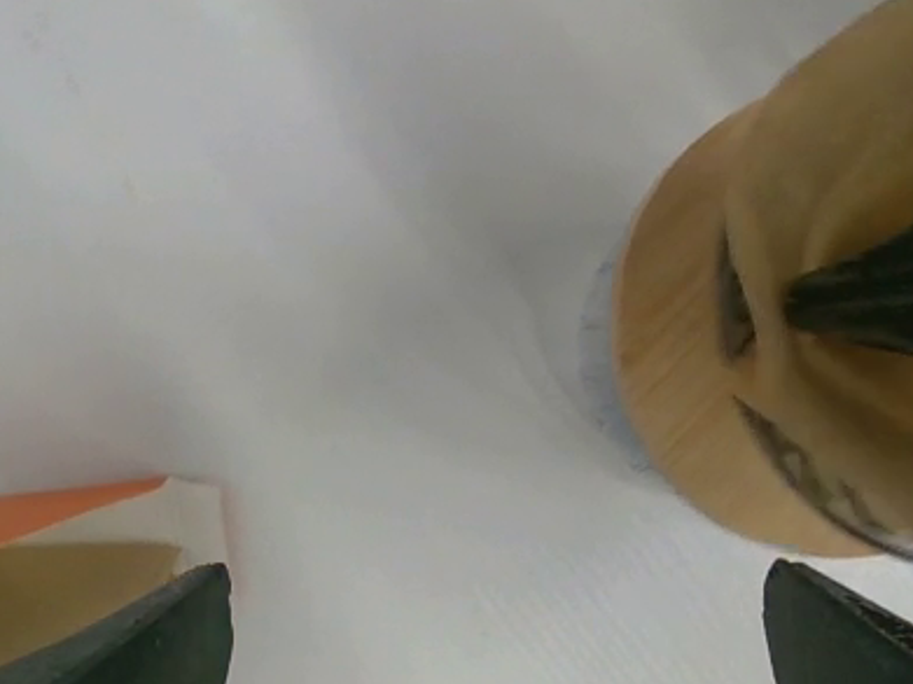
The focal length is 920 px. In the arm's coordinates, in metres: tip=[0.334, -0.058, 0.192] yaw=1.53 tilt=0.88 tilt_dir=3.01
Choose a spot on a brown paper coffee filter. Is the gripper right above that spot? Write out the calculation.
Brown paper coffee filter: at (897, 113)
Where the gripper would land: (450, 524)
Error right in the picture ≈ 0.078 m
Error up in the picture ≈ 0.085 m
Picture right, in the arm's axes = (cos(yaw), sin(yaw)) = (cos(1.53), sin(1.53)) = (0.041, 0.999)
Picture up, in the arm's axes = (-sin(yaw), cos(yaw)) = (-0.999, 0.041)
Move = error right × picture right + error up × picture up = 0.078 × (0.041, 0.999) + 0.085 × (-0.999, 0.041) = (-0.082, 0.081) m
New position = tip + move = (0.334, -0.058) + (-0.082, 0.081) = (0.252, 0.023) m
Distance to move = √((-0.082)² + 0.081²) = 0.115 m
Lined up (within 0.02 m)? 0.115 ≥ 0.02, so no
